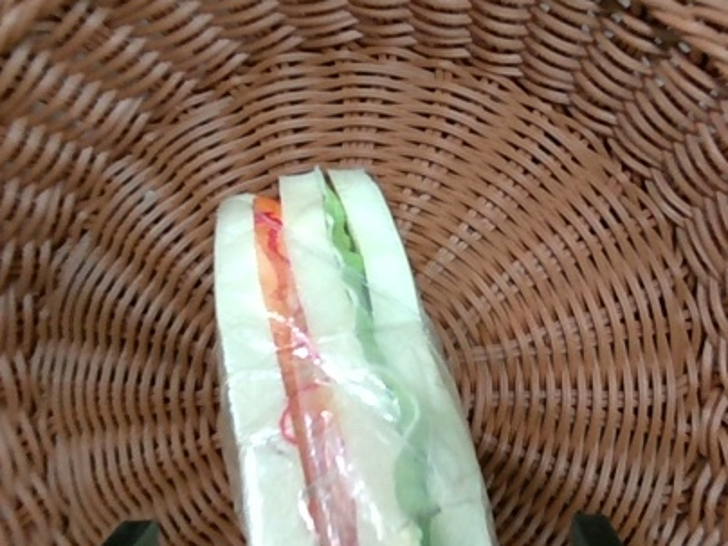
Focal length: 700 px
In a straight line, how far is the sandwich @ (355, 480) from the fingertips? Answer in a sentence. The straight-line distance between the gripper tips and the sandwich @ (355, 480) is 0.032 meters.
